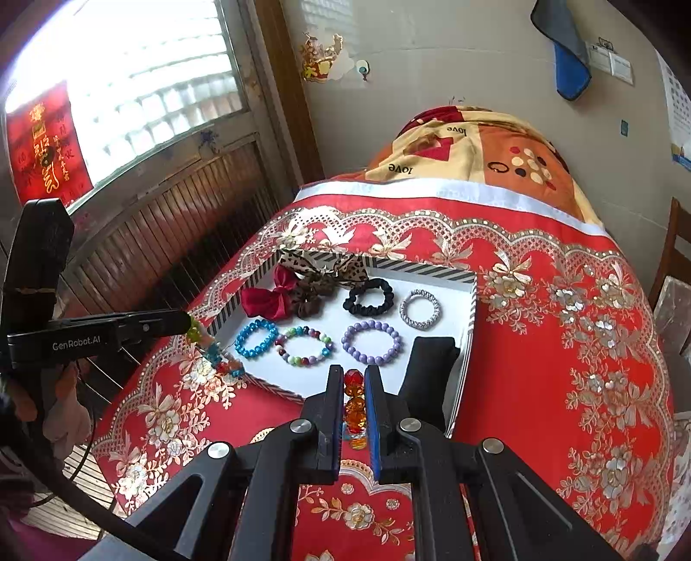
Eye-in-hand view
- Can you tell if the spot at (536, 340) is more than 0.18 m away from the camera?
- yes
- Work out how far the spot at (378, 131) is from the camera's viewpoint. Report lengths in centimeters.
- 70.5 cm
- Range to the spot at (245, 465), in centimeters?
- 6.4 cm
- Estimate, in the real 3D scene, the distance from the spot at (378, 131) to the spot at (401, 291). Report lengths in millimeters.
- 626 mm
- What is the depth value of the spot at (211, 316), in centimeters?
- 41.8 cm
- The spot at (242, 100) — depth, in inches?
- 21.2 in
